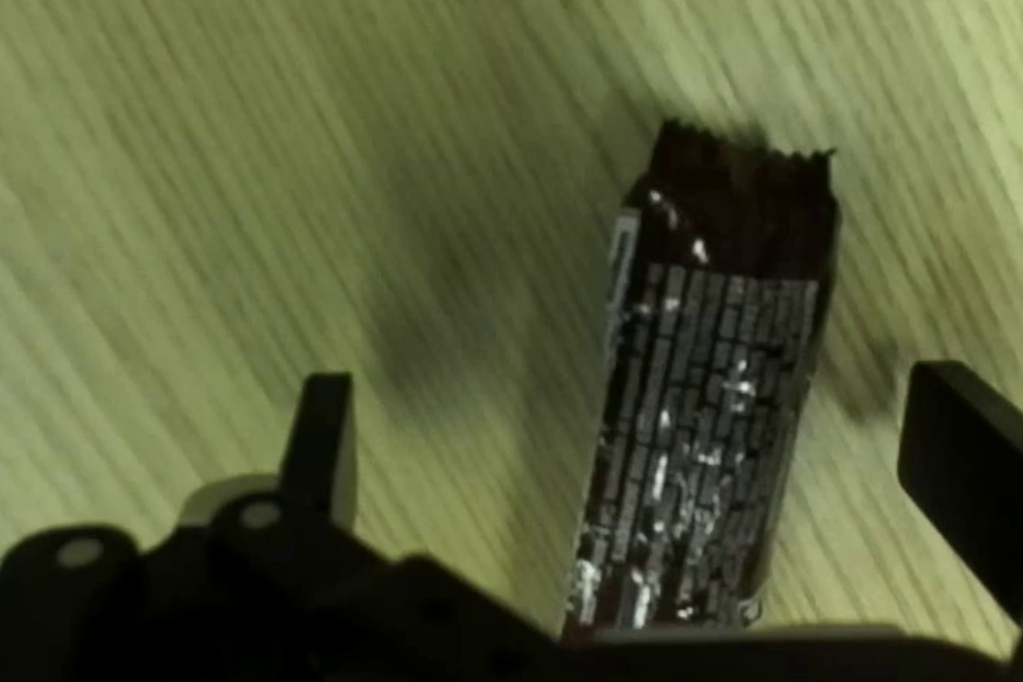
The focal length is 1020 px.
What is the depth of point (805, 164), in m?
0.14
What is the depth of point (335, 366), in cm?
17.2
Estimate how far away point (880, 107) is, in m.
0.16
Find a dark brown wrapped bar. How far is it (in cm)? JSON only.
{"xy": [701, 416], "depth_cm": 14.7}
